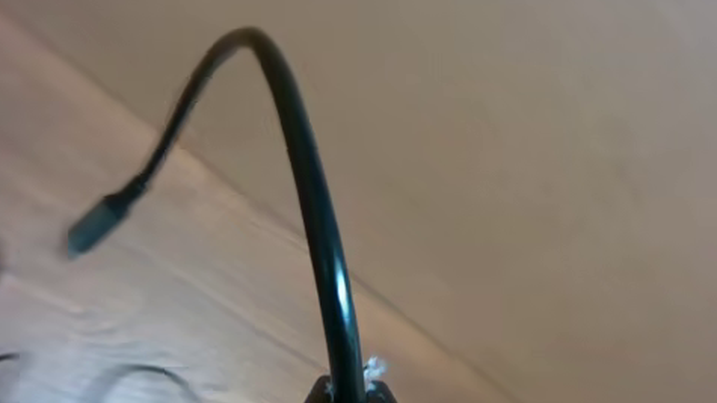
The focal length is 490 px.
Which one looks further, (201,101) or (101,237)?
(201,101)

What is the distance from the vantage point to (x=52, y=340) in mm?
488

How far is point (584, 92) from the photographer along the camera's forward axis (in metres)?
0.484

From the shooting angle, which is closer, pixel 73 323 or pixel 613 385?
pixel 73 323

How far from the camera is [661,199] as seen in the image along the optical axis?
550mm

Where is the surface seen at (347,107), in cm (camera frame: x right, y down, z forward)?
(-1.2, -10.7, 57.1)

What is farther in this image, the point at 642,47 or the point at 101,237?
the point at 101,237

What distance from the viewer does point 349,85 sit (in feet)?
1.799

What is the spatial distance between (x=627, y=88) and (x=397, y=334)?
0.521m

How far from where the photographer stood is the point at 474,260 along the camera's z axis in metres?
0.707

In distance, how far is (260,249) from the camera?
2.309 ft

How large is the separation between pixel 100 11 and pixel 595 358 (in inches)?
34.56

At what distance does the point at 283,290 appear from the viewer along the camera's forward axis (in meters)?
0.702

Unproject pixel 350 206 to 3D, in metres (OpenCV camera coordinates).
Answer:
(-0.011, 0.007, 0.689)

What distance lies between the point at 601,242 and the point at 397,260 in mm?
285

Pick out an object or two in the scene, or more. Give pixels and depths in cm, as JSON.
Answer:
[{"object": "small plug", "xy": [101, 228], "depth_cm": 56.5}]

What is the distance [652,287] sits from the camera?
653mm

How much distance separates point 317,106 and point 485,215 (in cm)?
25.4
